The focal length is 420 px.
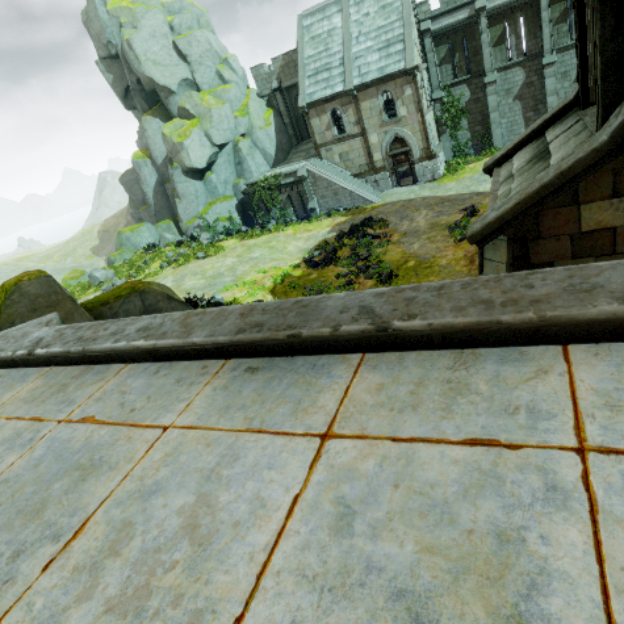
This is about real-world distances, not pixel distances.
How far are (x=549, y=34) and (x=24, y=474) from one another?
34973 millimetres

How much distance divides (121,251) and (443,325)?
35458 millimetres

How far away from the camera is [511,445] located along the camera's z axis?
1.99 m

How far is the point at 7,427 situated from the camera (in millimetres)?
4020

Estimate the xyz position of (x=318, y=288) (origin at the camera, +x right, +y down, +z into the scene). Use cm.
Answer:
(34, -114, 1970)

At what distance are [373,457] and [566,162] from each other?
5.45 m

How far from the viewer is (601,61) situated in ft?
18.0

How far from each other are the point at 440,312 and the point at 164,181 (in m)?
40.7

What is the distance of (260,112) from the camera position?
35.5 metres

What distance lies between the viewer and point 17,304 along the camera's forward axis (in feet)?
33.9

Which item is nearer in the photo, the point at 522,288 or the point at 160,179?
the point at 522,288

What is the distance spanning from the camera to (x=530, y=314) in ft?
8.01

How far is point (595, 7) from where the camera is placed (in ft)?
17.3

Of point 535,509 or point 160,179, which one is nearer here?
point 535,509

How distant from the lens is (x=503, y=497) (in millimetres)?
1792

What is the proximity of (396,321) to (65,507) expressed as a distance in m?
2.43

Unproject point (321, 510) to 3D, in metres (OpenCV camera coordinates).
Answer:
(0.05, 0.96, 2.06)

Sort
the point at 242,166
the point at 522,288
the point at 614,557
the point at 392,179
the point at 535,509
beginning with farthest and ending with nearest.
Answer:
the point at 242,166, the point at 392,179, the point at 522,288, the point at 535,509, the point at 614,557

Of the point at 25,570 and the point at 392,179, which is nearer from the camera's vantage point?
the point at 25,570

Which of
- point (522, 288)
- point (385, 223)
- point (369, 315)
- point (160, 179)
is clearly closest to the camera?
point (522, 288)

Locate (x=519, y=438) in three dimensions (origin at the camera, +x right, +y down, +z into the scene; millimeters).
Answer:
(1013, 610, 2016)

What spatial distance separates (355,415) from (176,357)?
79.1 inches

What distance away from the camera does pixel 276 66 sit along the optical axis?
3466cm
